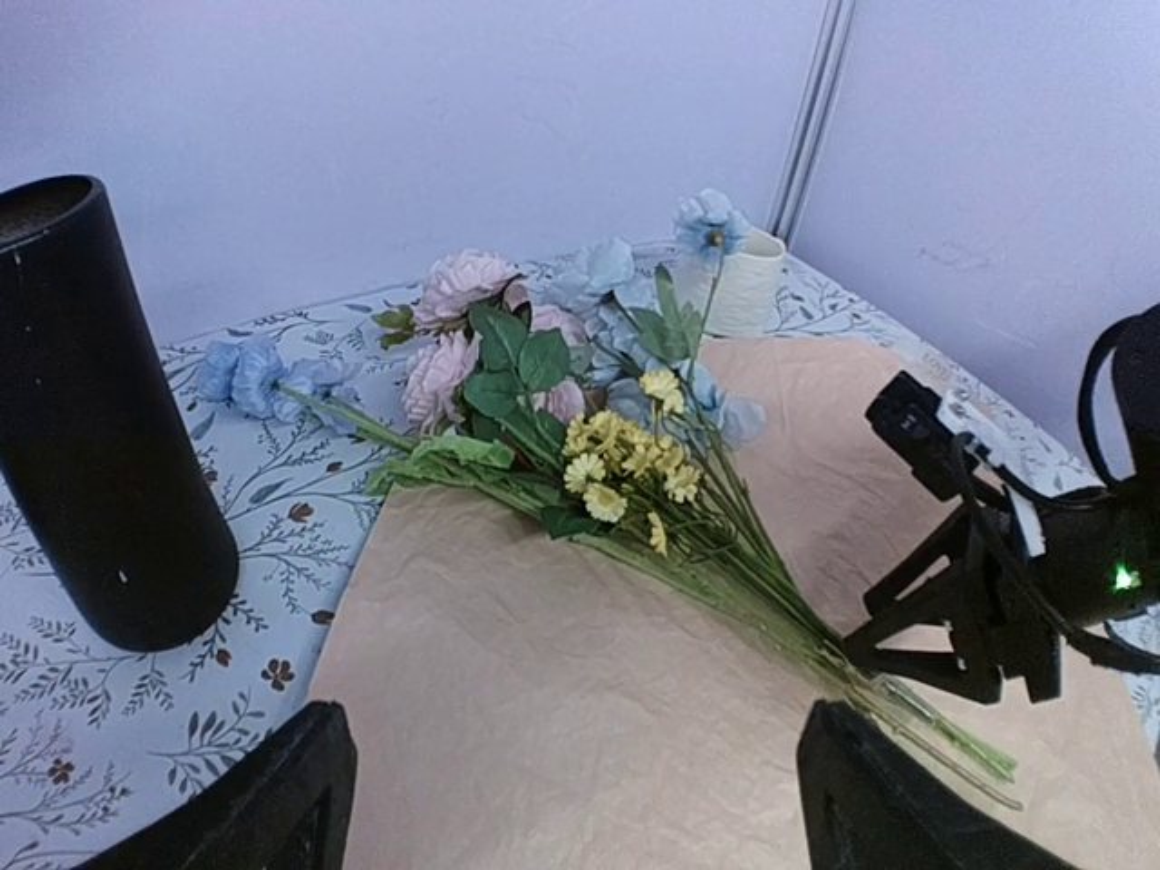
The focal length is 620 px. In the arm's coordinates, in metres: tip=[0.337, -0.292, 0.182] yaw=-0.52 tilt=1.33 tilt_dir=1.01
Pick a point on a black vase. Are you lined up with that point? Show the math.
Black vase: at (98, 463)
Where the gripper would land if lowered vertically: below the picture
Offset right in the picture ~ -0.171 m
Offset up in the picture ~ 0.094 m
Picture right, in the arm's axes = (cos(yaw), sin(yaw)) = (cos(-0.52), sin(-0.52)) = (0.868, -0.497)
Picture up, in the arm's axes = (-sin(yaw), cos(yaw)) = (0.497, 0.868)
Move = offset right * picture right + offset up * picture up = -0.171 * (0.868, -0.497) + 0.094 * (0.497, 0.868) = (-0.102, 0.167) m
Goal = tip + move = (0.337, -0.292) + (-0.102, 0.167) = (0.235, -0.125) m
Length of the move = sqrt((-0.102)**2 + 0.167**2) = 0.196 m
Lined up (within 0.02 m)? 0.196 >= 0.02, so no
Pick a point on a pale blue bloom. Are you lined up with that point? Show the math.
Pale blue bloom: at (711, 227)
Where the gripper would land if lowered vertically: below the picture
Offset right in the picture ~ 0.113 m
Offset up in the picture ~ 0.401 m
Picture right, in the arm's axes = (cos(yaw), sin(yaw)) = (cos(-0.52), sin(-0.52)) = (0.868, -0.497)
Picture up, in the arm's axes = (-sin(yaw), cos(yaw)) = (0.497, 0.868)
Move = offset right * picture right + offset up * picture up = 0.113 * (0.868, -0.497) + 0.401 * (0.497, 0.868) = (0.297, 0.292) m
Goal = tip + move = (0.337, -0.292) + (0.297, 0.292) = (0.634, 0.000) m
Length of the move = sqrt(0.297**2 + 0.292**2) = 0.417 m
Lined up (within 0.02 m)? 0.417 >= 0.02, so no
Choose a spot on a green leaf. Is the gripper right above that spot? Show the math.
Green leaf: at (546, 357)
Where the gripper would land if lowered vertically: below the picture
Offset right in the picture ~ -0.001 m
Offset up in the picture ~ 0.273 m
Picture right, in the arm's axes = (cos(yaw), sin(yaw)) = (cos(-0.52), sin(-0.52)) = (0.868, -0.497)
Picture up, in the arm's axes = (-sin(yaw), cos(yaw)) = (0.497, 0.868)
Move = offset right * picture right + offset up * picture up = -0.001 * (0.868, -0.497) + 0.273 * (0.497, 0.868) = (0.135, 0.237) m
Goal = tip + move = (0.337, -0.292) + (0.135, 0.237) = (0.472, -0.055) m
Length of the move = sqrt(0.135**2 + 0.237**2) = 0.273 m
Lined up (within 0.02 m)? 0.273 >= 0.02, so no
